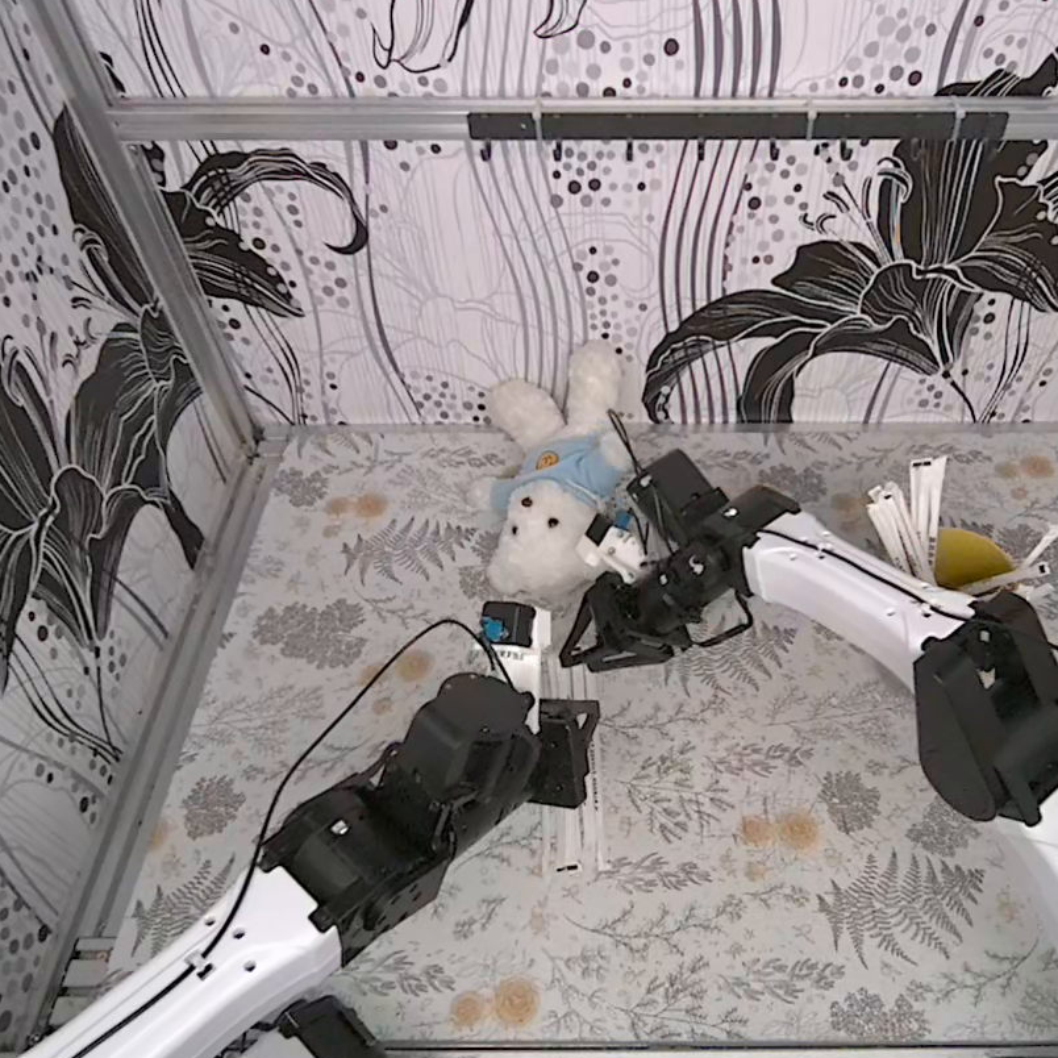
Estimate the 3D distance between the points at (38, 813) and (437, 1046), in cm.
42.7
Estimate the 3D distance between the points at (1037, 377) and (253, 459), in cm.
101.9
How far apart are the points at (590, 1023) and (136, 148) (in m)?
0.931
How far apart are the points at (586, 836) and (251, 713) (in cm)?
37.4
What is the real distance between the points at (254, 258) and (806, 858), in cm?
85.8
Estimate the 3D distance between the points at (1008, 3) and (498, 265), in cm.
57.8
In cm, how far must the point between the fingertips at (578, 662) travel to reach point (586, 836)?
16.1
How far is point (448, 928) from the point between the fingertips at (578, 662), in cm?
26.2
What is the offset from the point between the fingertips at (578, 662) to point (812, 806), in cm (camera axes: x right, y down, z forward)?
22.5, 13.5, -1.2
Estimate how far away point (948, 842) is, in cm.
89.8
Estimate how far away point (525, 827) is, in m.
0.907
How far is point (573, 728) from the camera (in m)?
0.669
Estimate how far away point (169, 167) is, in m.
0.990
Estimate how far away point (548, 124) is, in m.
0.925
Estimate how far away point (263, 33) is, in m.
0.887
